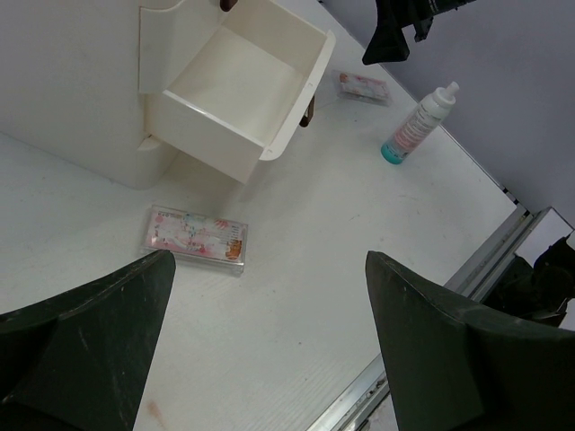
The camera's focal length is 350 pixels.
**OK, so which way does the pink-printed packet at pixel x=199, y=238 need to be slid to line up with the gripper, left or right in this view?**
right

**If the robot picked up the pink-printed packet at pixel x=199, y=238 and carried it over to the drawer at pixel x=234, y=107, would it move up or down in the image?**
up

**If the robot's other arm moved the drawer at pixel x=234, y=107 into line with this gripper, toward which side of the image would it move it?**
right

